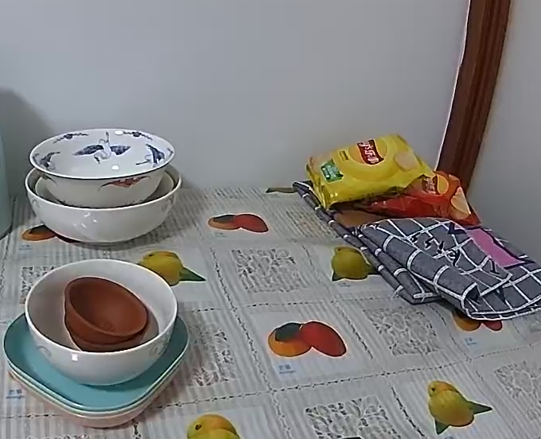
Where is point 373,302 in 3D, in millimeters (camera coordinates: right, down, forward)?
(122, 93, 561)

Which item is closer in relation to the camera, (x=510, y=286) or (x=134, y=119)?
(x=510, y=286)

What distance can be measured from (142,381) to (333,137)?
591 millimetres

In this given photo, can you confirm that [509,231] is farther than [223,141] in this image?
Yes

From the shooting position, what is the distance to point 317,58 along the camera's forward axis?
75.7 cm

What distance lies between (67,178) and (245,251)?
22.5 centimetres

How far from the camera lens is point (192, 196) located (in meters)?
0.723

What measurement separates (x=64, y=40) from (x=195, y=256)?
34.3cm

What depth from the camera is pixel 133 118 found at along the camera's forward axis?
0.679 metres

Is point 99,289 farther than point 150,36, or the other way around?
point 150,36

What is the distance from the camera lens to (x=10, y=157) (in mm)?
621

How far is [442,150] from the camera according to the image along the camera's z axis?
0.949 metres

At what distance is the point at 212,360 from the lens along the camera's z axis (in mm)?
428

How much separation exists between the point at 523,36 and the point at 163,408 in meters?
0.849

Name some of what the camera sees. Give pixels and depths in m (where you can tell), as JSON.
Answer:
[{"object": "checked cloth", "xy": [459, 262]}, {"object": "white bowl", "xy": [45, 310], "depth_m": 0.351}]

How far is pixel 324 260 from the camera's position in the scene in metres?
0.621

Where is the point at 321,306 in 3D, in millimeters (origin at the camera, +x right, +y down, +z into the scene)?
(57, 94, 535)

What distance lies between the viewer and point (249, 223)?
67.6 centimetres
